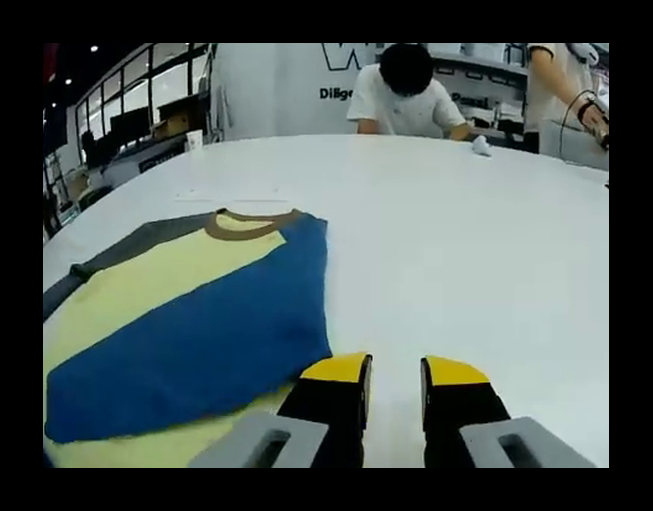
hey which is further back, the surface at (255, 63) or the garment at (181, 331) The surface at (255, 63)
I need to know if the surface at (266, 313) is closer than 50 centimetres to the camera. Yes
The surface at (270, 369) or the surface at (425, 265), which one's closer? The surface at (270, 369)
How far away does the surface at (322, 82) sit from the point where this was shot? 216.1 centimetres
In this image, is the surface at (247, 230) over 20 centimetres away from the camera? Yes
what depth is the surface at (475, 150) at 63.7 centimetres
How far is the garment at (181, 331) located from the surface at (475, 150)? 80.6 centimetres
